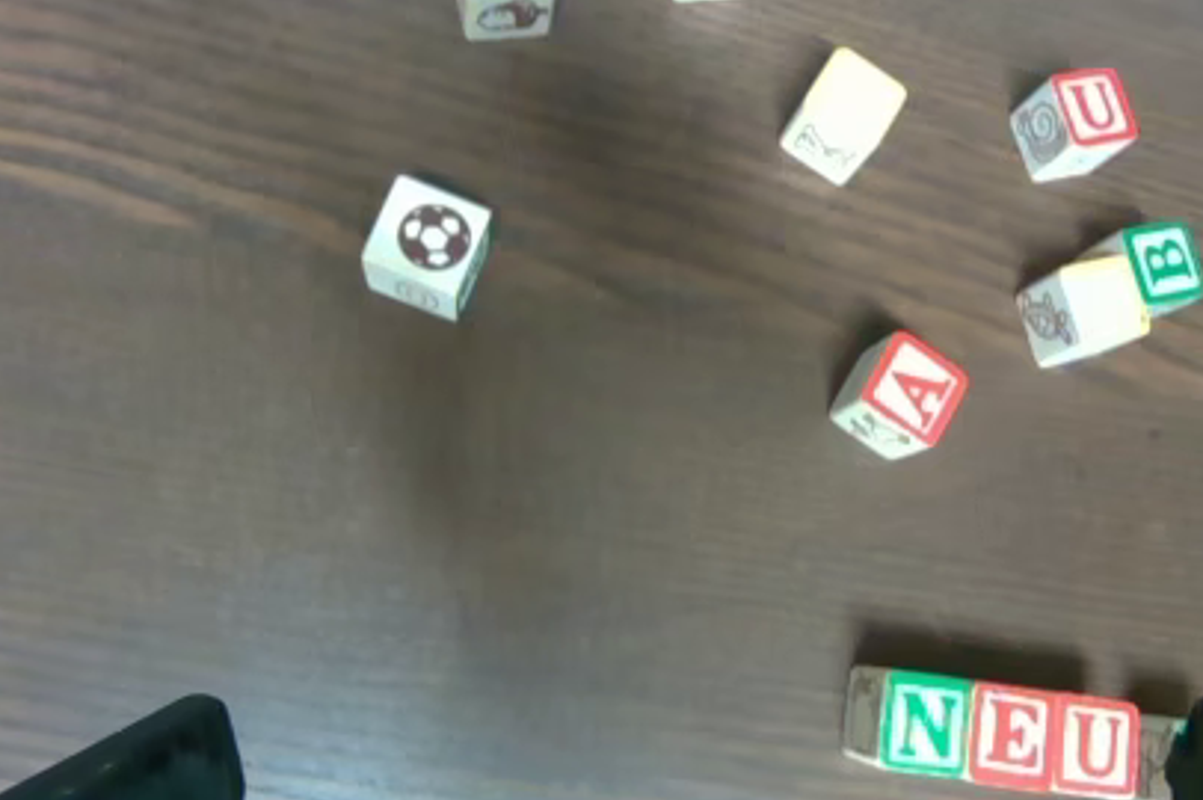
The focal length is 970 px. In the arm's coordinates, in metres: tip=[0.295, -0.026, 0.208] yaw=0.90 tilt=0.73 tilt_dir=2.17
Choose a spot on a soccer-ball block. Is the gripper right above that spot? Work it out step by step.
Soccer-ball block: pixel (428, 241)
Where the gripper would land: (516, 682)
Gap right in the picture ≈ -0.035 m
Gap up in the picture ≈ 0.128 m
Picture right, in the arm's axes = (cos(yaw), sin(yaw)) = (cos(0.90), sin(0.90)) = (0.622, 0.783)
Picture up, in the arm's axes = (-sin(yaw), cos(yaw)) = (-0.783, 0.622)
Move = gap right × picture right + gap up × picture up = -0.035 × (0.622, 0.783) + 0.128 × (-0.783, 0.622) = (-0.122, 0.052) m
Target = tip + move = (0.295, -0.026) + (-0.122, 0.052) = (0.173, 0.026) m
Length of the move = √((-0.122)² + 0.052²) = 0.133 m
Lined up (within 0.02 m)? 0.133 ≥ 0.02, so no
